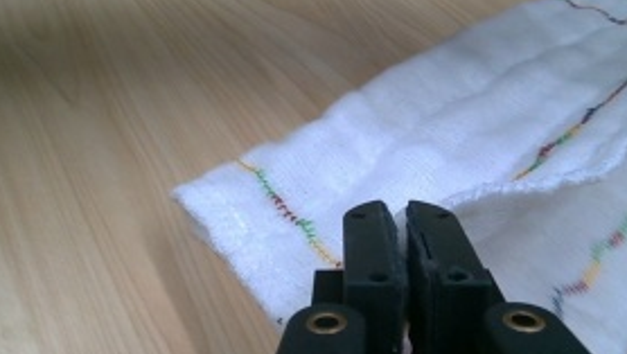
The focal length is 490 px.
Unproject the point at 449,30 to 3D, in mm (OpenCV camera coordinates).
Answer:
(78, -83, 278)

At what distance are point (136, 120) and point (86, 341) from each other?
97mm

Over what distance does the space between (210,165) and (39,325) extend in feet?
0.270

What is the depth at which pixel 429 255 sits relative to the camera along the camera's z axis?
0.081 meters

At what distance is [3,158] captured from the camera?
0.201m

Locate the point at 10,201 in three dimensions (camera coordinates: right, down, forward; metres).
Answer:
(-0.111, 0.009, 0.189)

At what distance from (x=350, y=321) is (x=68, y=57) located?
0.724ft

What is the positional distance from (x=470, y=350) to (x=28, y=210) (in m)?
0.172

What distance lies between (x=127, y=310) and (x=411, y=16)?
0.215 metres

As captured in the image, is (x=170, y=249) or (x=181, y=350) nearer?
(x=181, y=350)

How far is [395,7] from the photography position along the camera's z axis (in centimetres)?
28.7

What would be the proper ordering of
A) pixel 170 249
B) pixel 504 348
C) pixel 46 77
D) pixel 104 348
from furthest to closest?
pixel 46 77 → pixel 170 249 → pixel 104 348 → pixel 504 348

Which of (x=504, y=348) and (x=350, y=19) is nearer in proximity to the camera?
(x=504, y=348)

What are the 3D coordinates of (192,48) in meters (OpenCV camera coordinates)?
(-0.058, -0.063, 0.250)

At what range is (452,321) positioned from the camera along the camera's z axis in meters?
0.072

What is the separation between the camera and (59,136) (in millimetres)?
210

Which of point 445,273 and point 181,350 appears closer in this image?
point 445,273

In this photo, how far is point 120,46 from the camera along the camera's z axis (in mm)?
247

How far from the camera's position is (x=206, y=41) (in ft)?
0.833

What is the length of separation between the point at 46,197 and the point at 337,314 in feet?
0.522

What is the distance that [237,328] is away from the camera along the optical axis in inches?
6.43

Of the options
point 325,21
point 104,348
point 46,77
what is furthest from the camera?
point 325,21

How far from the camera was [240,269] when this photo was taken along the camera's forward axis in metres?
0.172
